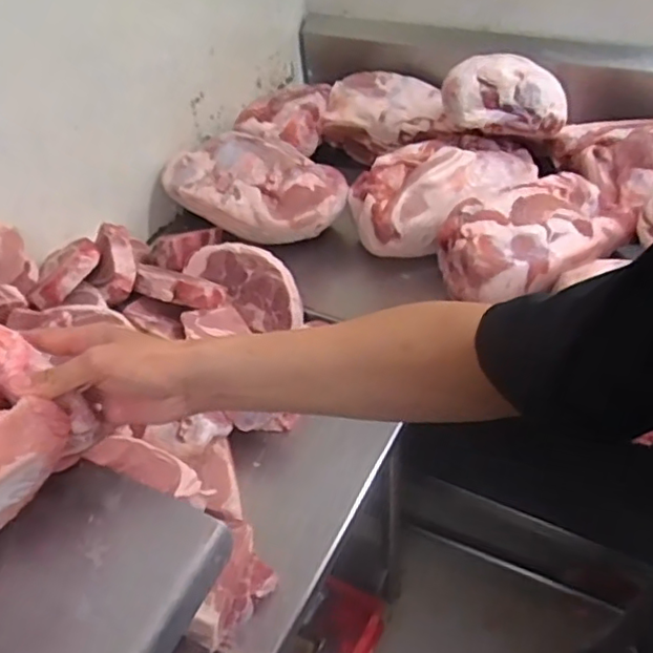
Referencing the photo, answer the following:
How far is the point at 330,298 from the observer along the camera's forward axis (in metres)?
1.182

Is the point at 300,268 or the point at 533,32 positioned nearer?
the point at 300,268

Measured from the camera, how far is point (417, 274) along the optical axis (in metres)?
1.217

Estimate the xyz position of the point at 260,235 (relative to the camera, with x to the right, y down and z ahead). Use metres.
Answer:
(-0.124, -0.172, 1.241)

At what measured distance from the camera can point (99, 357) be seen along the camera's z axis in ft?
1.554

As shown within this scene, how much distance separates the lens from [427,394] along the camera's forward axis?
49.0 cm

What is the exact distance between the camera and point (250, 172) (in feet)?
3.954

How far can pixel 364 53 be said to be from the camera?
163.8 centimetres

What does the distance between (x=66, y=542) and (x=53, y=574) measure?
0.080 ft

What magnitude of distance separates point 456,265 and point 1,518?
77.3 cm

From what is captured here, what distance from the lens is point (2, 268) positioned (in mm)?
993

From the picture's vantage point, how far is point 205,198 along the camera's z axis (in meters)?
1.225

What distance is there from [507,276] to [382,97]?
0.601m

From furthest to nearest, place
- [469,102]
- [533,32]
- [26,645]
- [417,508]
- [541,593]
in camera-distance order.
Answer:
[417,508]
[541,593]
[533,32]
[469,102]
[26,645]

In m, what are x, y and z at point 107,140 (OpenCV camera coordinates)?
(-0.405, -0.345, 1.210)

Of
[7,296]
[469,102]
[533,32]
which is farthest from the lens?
[533,32]

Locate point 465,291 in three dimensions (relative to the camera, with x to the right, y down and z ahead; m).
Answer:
(0.219, -0.055, 1.032)

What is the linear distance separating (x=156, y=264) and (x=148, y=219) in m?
0.185

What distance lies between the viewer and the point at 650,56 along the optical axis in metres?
1.277

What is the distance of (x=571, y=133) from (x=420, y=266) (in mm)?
359

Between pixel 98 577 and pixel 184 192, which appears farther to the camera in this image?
pixel 184 192

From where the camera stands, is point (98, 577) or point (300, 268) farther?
point (300, 268)

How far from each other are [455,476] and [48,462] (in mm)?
1024
